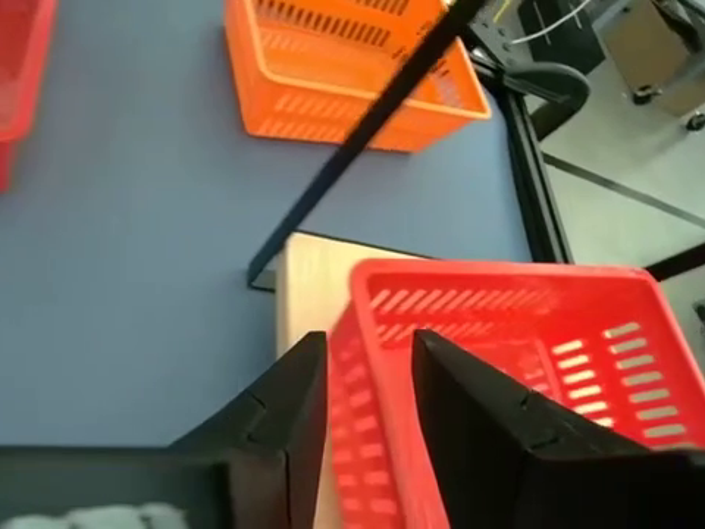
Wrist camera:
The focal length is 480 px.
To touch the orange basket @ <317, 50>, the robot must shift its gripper 0.01 m left, 0.08 m up and 0.27 m forward.
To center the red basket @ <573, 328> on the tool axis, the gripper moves 0.11 m right and 0.05 m down.
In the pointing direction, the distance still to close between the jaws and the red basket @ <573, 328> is 0.11 m.
